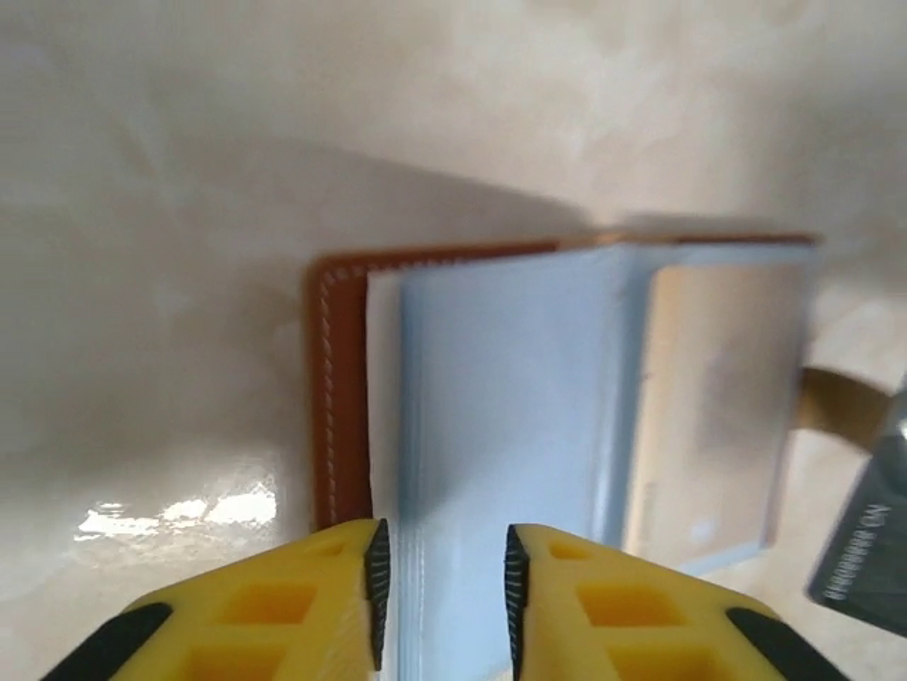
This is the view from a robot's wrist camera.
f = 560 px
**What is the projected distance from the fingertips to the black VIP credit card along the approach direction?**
0.9 inches

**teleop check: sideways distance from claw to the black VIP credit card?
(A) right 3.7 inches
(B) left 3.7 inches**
(A) right 3.7 inches

